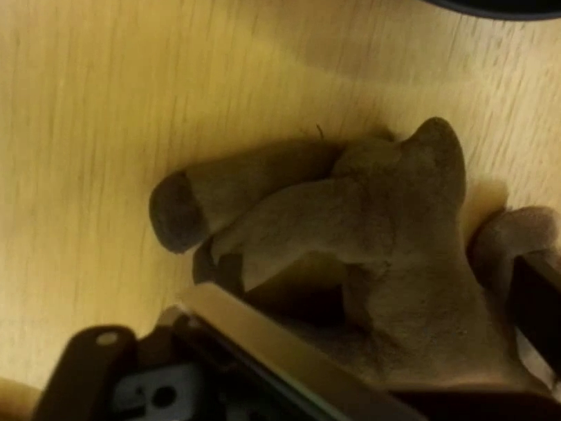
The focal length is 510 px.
Check: the spot at (131, 143) nearer than 50 centimeters to camera? (Y/N)
Answer:
Y
The spot at (170, 345) vs the spot at (319, 23): is the first one nearer the camera? (Y/N)
Answer:
Y
Of the spot at (363, 411) and the spot at (323, 109), which is a longer way from the camera?
Answer:
The spot at (323, 109)
Distance between the spot at (319, 23) and the spot at (131, 143) please
Answer:
Around 8.8 centimeters
Distance of the spot at (116, 178) from the lens?
Answer:
Around 20.7 centimeters
What's the spatial distance between the spot at (34, 153) and the spot at (116, 178)?
Answer:
Around 3.2 centimeters
Work out how far the spot at (34, 153) is from the camera's viewpoint.
Answer:
Around 19.9 centimeters
